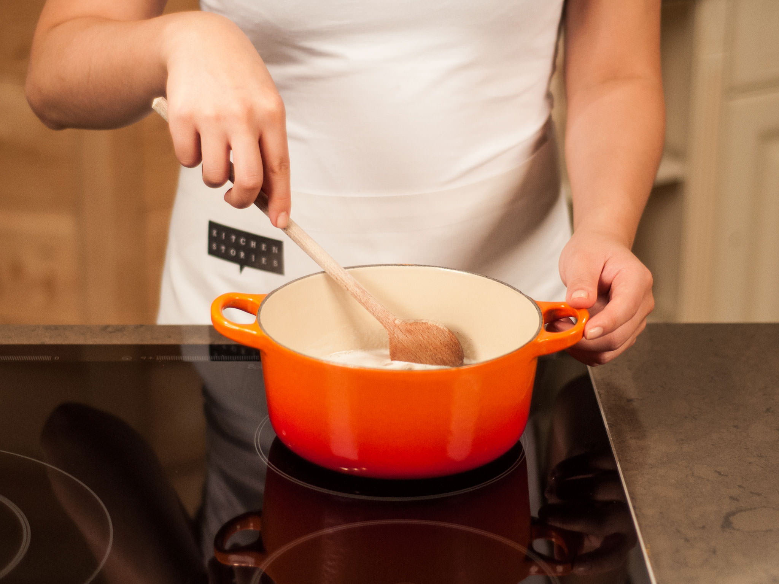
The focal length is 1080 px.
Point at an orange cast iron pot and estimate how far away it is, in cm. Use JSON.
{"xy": [398, 399], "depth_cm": 69.4}
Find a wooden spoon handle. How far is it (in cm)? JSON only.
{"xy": [312, 249], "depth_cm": 82.9}
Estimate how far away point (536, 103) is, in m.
1.148
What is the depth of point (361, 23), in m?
1.049
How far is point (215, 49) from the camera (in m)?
0.804
